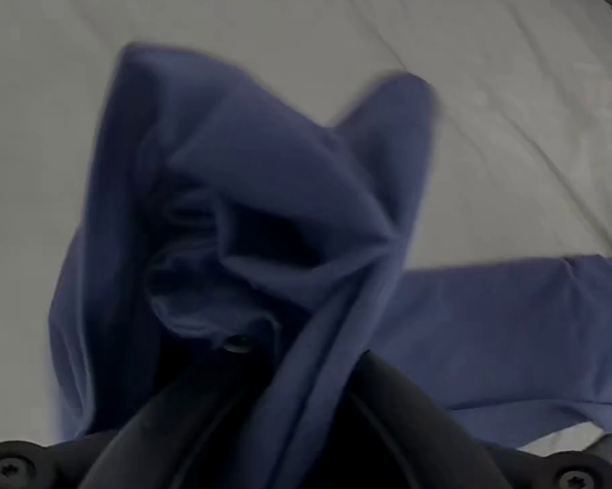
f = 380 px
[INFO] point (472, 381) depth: 0.241 meters
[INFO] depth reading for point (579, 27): 0.567 meters
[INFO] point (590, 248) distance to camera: 0.327 meters
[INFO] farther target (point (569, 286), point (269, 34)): Point (269, 34)
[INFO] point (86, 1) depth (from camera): 0.305 meters
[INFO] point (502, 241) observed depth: 0.306 meters
